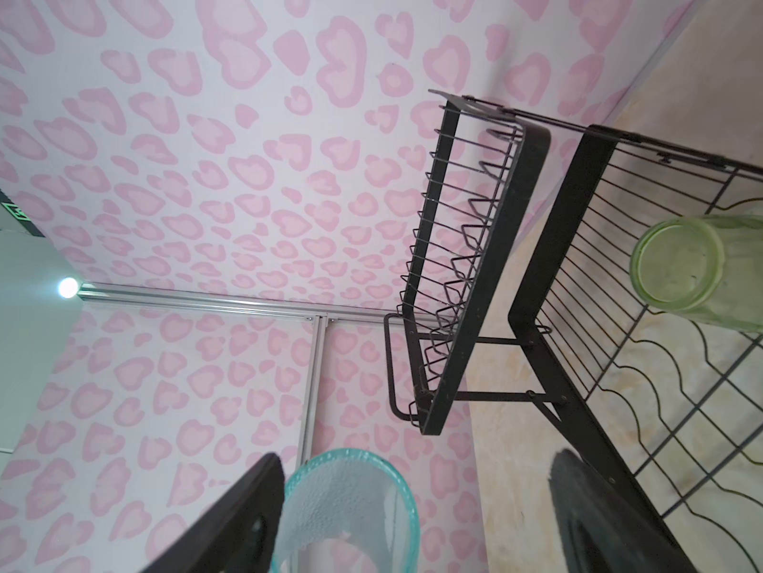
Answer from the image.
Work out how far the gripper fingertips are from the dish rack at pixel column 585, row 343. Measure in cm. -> around 41.6 centimetres
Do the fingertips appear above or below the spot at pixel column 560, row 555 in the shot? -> above
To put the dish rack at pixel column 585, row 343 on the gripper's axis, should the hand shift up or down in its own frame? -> down
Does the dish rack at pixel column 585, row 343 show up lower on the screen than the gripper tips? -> no
